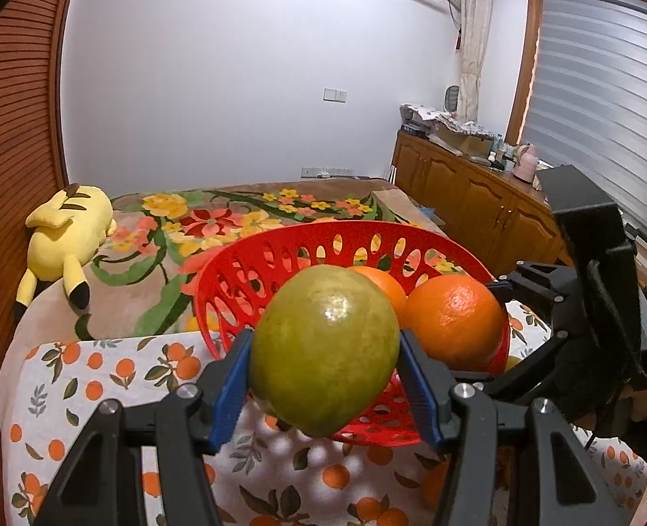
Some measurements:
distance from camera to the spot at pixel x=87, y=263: 61 cm
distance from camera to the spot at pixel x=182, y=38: 121 cm
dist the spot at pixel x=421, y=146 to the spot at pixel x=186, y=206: 164 cm
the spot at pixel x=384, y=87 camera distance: 187 cm
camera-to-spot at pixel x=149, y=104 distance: 140 cm
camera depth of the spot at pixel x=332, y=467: 18 cm
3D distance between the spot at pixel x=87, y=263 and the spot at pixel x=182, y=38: 154 cm
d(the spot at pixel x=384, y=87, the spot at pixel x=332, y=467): 230 cm
